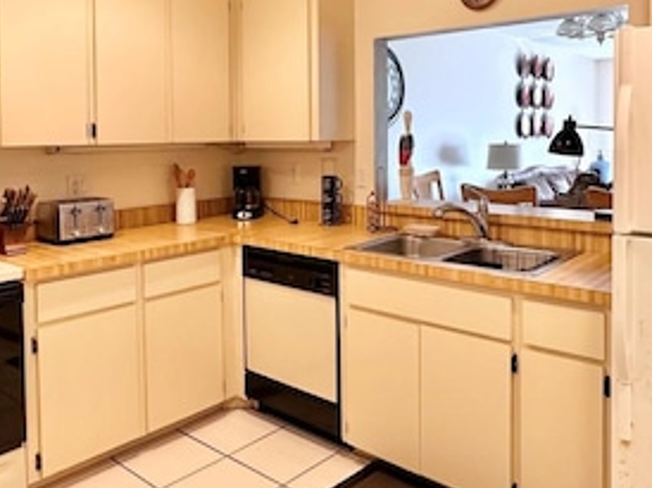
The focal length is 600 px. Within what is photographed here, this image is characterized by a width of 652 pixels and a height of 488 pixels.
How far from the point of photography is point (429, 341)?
2416 mm

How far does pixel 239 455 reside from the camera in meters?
2.82

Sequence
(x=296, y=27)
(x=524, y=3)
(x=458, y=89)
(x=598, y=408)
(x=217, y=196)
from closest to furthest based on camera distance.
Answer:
(x=598, y=408), (x=524, y=3), (x=296, y=27), (x=217, y=196), (x=458, y=89)

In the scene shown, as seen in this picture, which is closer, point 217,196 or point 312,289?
point 312,289

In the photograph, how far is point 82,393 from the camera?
2544 millimetres

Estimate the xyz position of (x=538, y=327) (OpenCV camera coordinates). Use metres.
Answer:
(0.72, 0.26, 2.11)

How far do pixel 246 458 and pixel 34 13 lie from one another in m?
2.16

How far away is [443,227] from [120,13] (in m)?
1.89

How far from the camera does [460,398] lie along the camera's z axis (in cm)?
237

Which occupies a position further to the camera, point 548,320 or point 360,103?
point 360,103

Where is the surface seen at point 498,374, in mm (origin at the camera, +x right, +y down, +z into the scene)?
(611, 439, 2248)

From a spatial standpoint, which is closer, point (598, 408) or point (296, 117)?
point (598, 408)

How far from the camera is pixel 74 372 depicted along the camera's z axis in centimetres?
251

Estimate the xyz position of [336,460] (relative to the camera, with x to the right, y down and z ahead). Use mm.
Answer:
(41, 909, 2801)

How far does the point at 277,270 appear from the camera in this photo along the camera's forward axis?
9.54ft

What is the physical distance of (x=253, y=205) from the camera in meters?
3.60

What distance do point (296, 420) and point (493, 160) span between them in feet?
12.4

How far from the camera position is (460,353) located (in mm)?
2330

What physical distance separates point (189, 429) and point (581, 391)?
184 cm

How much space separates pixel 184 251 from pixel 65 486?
3.46 ft

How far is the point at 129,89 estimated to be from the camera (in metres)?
2.84

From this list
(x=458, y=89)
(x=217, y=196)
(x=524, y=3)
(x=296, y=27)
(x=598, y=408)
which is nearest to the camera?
(x=598, y=408)

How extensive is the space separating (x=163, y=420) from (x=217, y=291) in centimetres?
62
